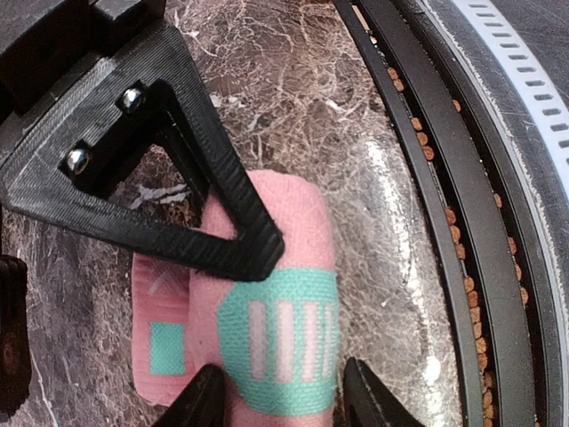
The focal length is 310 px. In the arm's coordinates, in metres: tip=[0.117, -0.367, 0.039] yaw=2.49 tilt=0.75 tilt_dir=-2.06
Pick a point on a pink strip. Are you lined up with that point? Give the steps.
Pink strip: pixel (258, 310)
Where the gripper would land if lowered straight down: (283, 373)
Gap right in the image ≈ -0.005 m
Gap up in the image ≈ 0.021 m
Image right, in the arm's axes = (cos(yaw), sin(yaw)) = (cos(2.49), sin(2.49)) = (-0.795, 0.606)
Image up, in the arm's axes = (-sin(yaw), cos(yaw)) = (-0.606, -0.795)
Move = gap right × image right + gap up × image up = -0.005 × (-0.795, 0.606) + 0.021 × (-0.606, -0.795) = (-0.009, -0.020) m
Goal = tip + move = (0.117, -0.367) + (-0.009, -0.020) = (0.108, -0.387) m
Length of the move = √((-0.009)² + (-0.020)²) = 0.022 m
Lined up (within 0.02 m)? 0.022 ≥ 0.02, so no
